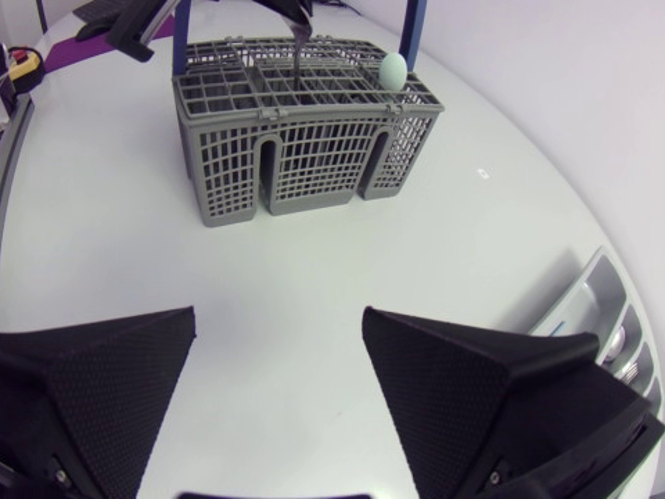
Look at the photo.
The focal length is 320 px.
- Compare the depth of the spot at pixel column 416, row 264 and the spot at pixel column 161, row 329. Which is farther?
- the spot at pixel column 416, row 264
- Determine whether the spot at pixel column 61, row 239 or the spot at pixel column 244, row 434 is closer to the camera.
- the spot at pixel column 244, row 434
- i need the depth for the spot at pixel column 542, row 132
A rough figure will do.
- 0.53 metres
